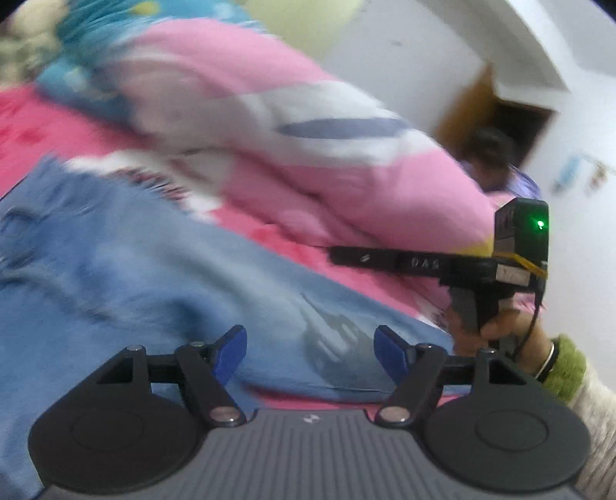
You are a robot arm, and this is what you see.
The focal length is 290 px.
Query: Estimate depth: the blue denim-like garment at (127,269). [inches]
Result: Approximately 7 in
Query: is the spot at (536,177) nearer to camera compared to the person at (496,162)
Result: No
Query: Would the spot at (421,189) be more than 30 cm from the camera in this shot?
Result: Yes
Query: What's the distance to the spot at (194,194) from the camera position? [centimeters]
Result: Approximately 36 cm
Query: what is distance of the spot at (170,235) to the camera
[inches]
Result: Approximately 9 in
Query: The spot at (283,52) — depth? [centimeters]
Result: Approximately 32 cm
